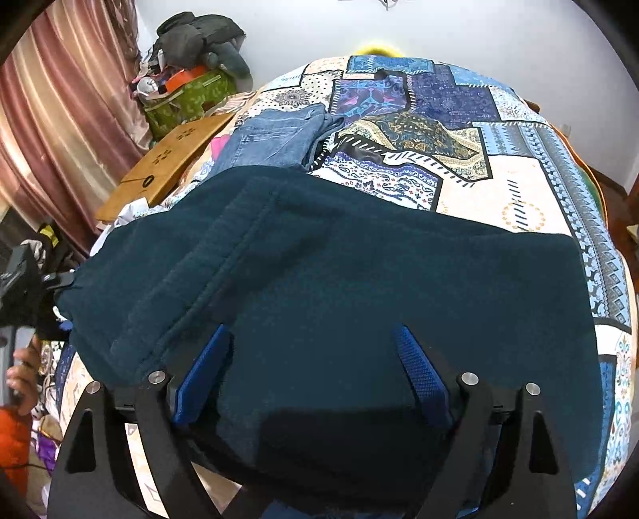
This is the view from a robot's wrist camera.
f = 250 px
What's the range from the camera to point (x=278, y=273)?
1: 0.495 m
2: 0.891 m
3: 0.275 m
4: 0.153 m
4

Tell me the distance from the viewpoint to point (x=282, y=300).
1: 0.143 m
2: 0.079 m
3: 0.461 m
4: 0.256 m
1

Who's closer to the camera, point (x=181, y=81) or point (x=392, y=290)?
1: point (x=392, y=290)
2: point (x=181, y=81)
1

Which would the camera see as farther away: point (x=282, y=203) or point (x=343, y=130)?
1: point (x=282, y=203)
2: point (x=343, y=130)
2

